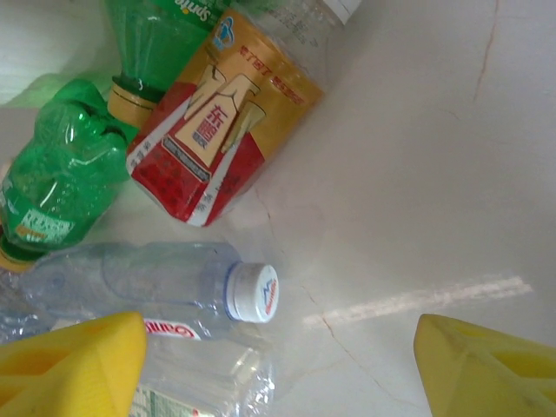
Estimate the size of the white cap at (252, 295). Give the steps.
Physical span ≈ 3.0 cm
Edge pixels: (252, 263), (252, 321)
Apparent span = 321 − 263 = 58 px
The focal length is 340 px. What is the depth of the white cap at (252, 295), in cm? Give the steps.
Depth = focal length × physical span / apparent span = 340 × 3.0 / 58 = 17.6 cm
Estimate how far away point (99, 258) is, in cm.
21.6
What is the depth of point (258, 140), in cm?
15.3
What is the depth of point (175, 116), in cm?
15.1
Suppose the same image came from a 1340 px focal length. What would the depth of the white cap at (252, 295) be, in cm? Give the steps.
Depth = focal length × physical span / apparent span = 1340 × 3.0 / 58 = 69.3 cm
